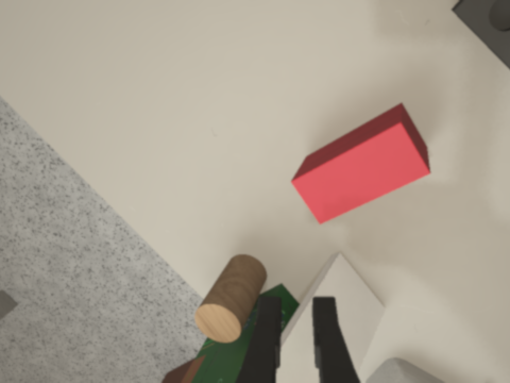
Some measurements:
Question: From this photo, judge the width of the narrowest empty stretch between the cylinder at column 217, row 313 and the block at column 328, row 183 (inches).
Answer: 4

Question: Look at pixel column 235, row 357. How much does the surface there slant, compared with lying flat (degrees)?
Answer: 90

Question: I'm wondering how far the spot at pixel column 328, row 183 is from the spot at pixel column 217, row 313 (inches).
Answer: 5

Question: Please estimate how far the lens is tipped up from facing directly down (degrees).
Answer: 33

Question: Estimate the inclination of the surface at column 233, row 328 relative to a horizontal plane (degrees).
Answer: 0

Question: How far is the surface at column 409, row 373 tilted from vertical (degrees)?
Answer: 0

